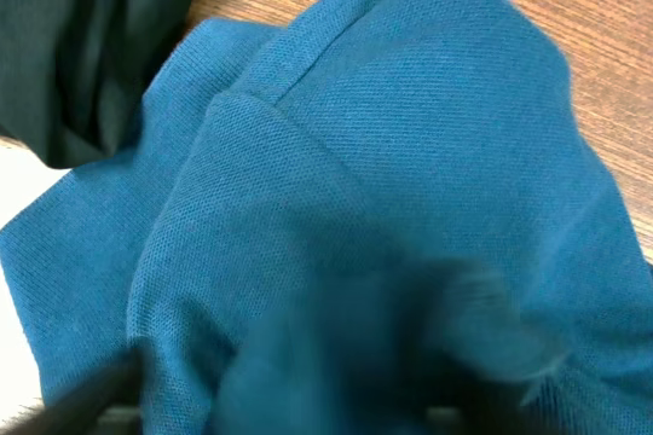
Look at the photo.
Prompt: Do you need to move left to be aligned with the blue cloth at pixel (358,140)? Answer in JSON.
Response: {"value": false}

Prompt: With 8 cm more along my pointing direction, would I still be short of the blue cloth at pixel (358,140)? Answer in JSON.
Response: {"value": false}

